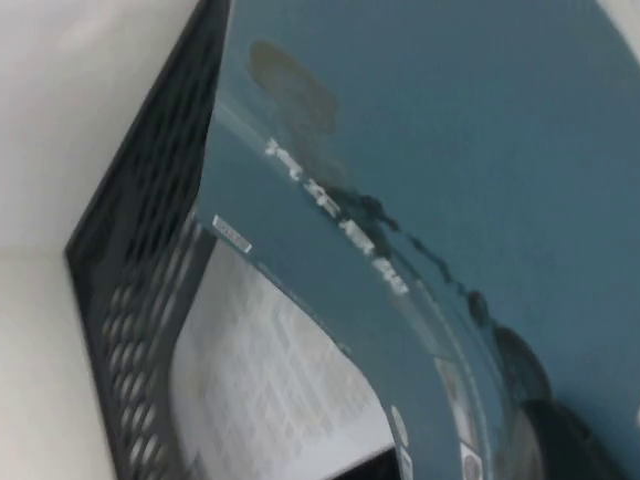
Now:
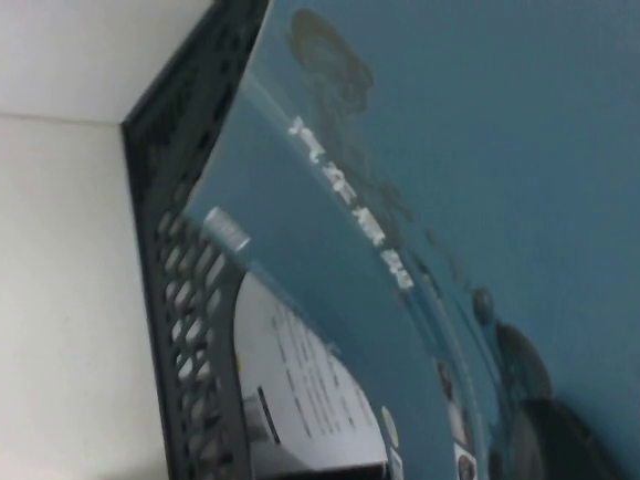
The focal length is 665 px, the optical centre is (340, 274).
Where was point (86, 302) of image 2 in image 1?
[46, 409]
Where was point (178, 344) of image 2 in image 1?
[126, 432]
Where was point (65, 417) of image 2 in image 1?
out of view
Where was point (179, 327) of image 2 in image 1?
[128, 417]
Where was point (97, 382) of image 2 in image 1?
[60, 476]
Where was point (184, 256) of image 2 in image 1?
[127, 355]
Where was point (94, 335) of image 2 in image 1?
[54, 436]
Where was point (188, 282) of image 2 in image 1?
[132, 376]
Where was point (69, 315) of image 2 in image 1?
[31, 422]
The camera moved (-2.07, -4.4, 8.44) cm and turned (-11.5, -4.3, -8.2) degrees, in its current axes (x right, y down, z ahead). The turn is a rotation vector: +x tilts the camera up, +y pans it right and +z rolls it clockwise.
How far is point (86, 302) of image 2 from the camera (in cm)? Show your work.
Match in image 1: (46, 409)
Lens distortion: small
Without the rotation = (46, 409) rotated by (11.5, 4.3, 8.2) degrees = (101, 234)
Parallax in y = 234 - 302 = -68 px
Pixels from centre = 234 - 274 = -40 px
Depth = (focal length * move down - pixels from centre * move ahead) / parallax = (665 * (-4.4) - (-40) * 8.44) / (-68) = (-2926 - (-337.6)) / (-68) = -2588.4 / (-68) = 38.1 cm
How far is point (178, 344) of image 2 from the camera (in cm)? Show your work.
Match in image 1: (126, 432)
Lens distortion: small
Without the rotation = (126, 432) rotated by (11.5, 4.3, 8.2) degrees = (174, 267)
Parallax in y = 267 - 344 = -77 px
Pixels from centre = 267 - 274 = -7 px
Depth = (focal length * move down - pixels from centre * move ahead) / parallax = (665 * (-4.4) - (-7) * 8.44) / (-77) = (-2926 - (-59.08)) / (-77) = -2866.92 / (-77) = 37.2 cm
